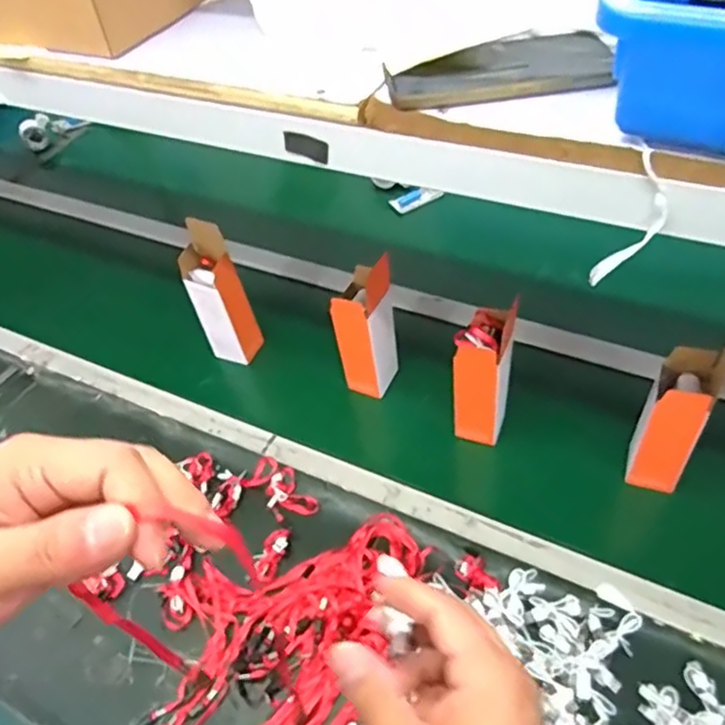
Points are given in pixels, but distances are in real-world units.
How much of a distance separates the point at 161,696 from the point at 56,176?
1365 millimetres

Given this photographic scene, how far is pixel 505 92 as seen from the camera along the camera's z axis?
448mm

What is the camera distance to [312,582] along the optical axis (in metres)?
0.801

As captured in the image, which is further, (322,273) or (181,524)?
(322,273)

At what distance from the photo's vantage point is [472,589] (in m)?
0.767

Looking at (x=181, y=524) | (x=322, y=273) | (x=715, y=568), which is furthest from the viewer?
(x=322, y=273)

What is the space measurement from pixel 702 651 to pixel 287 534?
0.497 metres

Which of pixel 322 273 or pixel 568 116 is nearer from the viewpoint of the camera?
pixel 568 116

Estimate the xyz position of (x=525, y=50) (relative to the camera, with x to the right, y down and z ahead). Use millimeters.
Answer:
(125, -239, 494)

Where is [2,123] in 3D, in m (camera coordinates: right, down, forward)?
(-0.993, -0.657, 1.779)

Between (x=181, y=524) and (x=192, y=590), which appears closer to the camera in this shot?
(x=181, y=524)

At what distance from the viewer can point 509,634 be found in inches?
28.60

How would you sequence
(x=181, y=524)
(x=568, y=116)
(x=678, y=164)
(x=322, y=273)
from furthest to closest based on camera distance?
(x=322, y=273) > (x=568, y=116) > (x=678, y=164) > (x=181, y=524)

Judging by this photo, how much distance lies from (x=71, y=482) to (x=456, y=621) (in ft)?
0.631

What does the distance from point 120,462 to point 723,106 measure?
0.341 meters

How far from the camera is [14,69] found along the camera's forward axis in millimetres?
605

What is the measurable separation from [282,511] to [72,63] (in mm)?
574

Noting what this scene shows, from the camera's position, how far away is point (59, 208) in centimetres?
143.5

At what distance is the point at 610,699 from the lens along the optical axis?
0.689 m

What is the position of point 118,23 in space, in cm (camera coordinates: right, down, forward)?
(-21.1, -29.2, 55.7)

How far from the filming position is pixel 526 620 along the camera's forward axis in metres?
0.735

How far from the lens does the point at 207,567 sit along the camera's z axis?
0.821m

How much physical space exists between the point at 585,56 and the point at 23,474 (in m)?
0.473
